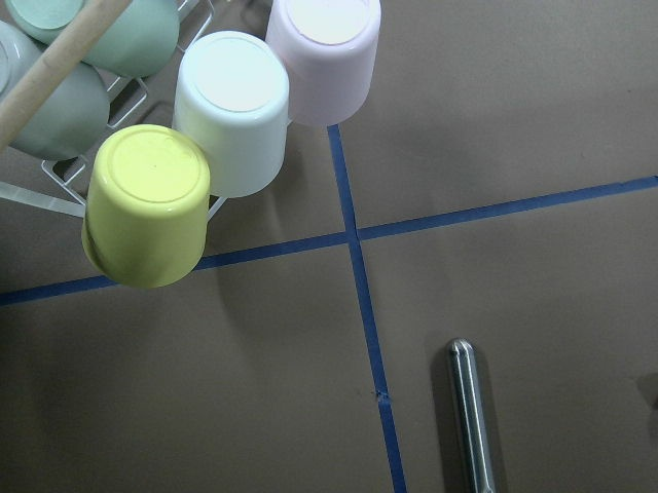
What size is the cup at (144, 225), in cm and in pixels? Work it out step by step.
Real size ≈ 9.7 cm
Edges: (135, 285), (161, 126)
Apparent size = √((161 − 135)² + (285 − 126)²) = 161 px
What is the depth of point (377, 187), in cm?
39.9
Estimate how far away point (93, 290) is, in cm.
38.8
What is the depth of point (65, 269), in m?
0.388
